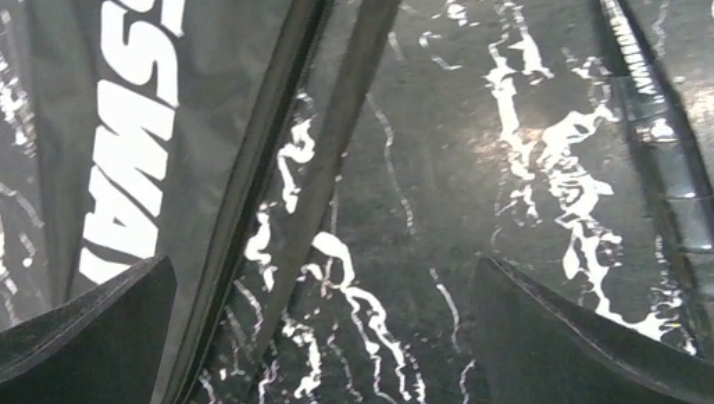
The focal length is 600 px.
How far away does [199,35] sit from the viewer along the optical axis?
0.31m

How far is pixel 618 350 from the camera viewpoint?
0.09m

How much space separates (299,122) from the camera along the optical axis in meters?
0.32

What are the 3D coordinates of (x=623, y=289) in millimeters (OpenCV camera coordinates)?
(130, 43, 301)

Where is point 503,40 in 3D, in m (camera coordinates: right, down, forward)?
(0.065, -0.072, 0.270)

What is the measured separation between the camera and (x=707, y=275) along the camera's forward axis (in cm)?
27.6

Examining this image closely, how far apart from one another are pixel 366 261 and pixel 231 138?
0.331 feet

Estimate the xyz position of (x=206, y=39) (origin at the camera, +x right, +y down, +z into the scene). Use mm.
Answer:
(-78, -84, 306)

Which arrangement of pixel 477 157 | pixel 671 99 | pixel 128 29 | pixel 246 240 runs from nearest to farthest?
pixel 671 99 → pixel 477 157 → pixel 128 29 → pixel 246 240

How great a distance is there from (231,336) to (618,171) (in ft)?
0.83

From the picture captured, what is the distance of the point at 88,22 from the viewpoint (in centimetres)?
32.2

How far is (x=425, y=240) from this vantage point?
321 millimetres

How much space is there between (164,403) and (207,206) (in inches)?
6.07

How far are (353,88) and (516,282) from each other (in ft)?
0.64

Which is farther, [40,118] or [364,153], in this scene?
[40,118]

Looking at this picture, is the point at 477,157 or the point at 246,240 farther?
the point at 246,240

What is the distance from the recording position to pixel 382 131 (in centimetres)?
30.3

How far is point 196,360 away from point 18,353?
329 mm

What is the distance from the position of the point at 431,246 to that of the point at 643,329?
0.369 feet

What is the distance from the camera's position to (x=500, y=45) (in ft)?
0.89

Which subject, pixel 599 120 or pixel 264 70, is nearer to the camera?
pixel 599 120

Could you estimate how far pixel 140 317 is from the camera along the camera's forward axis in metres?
0.12

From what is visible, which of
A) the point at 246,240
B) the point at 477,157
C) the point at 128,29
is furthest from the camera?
the point at 246,240
